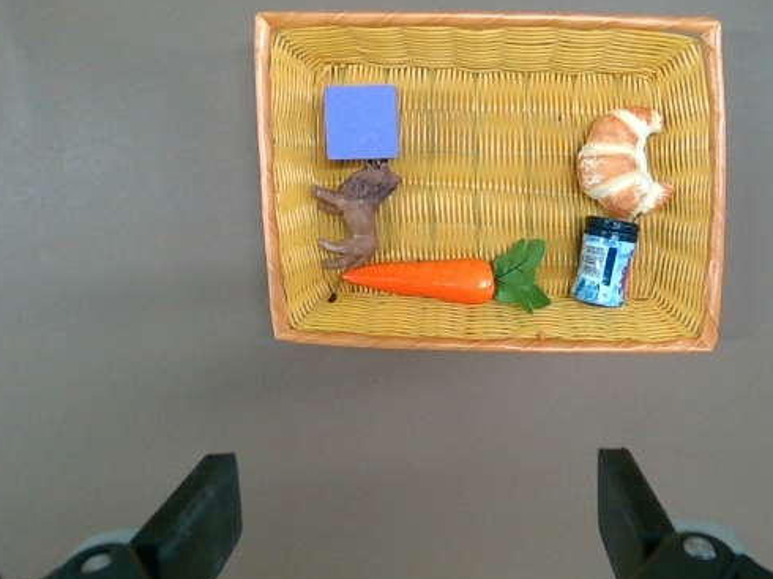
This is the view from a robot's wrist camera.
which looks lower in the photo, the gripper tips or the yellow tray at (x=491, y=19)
In the photo, the gripper tips appear lower than the yellow tray at (x=491, y=19).
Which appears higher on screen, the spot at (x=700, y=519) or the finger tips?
The finger tips are higher in the photo.
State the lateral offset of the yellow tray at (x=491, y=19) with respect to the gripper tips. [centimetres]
3.9 centimeters to the right, roughly.
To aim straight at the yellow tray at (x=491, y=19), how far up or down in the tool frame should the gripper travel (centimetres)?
Just 19.8 centimeters up.
